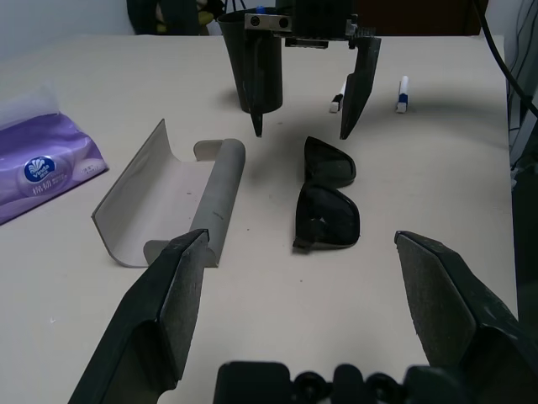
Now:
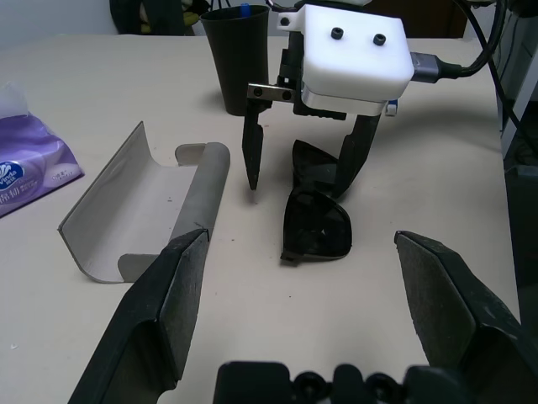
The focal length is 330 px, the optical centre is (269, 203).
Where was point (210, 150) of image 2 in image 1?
[227, 146]
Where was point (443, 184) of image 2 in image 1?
[449, 179]
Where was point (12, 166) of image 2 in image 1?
[45, 160]
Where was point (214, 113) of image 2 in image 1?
[230, 111]
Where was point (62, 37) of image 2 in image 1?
[83, 38]
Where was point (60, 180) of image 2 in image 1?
[87, 174]
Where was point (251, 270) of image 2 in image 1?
[265, 257]
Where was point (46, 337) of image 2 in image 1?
[81, 314]
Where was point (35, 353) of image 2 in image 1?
[72, 327]
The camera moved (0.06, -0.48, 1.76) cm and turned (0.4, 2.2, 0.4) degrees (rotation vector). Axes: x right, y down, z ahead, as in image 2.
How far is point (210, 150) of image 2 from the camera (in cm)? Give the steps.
Match in image 1: (227, 146)
Lens distortion: small
With the camera's turn undone = (227, 146) rotated by (-0.4, -2.2, -0.4) degrees = (214, 148)
Disparity in x = 214 - 210 = 4 px, too small to triangulate
Depth by eye ≈ 31.1 cm
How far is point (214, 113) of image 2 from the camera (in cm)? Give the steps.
Match in image 1: (230, 111)
Lens distortion: small
With the camera's turn undone = (230, 111) rotated by (-0.4, -2.2, -0.4) degrees = (217, 113)
Disparity in x = 217 - 214 = 3 px, too small to triangulate
Depth by eye ≈ 44.1 cm
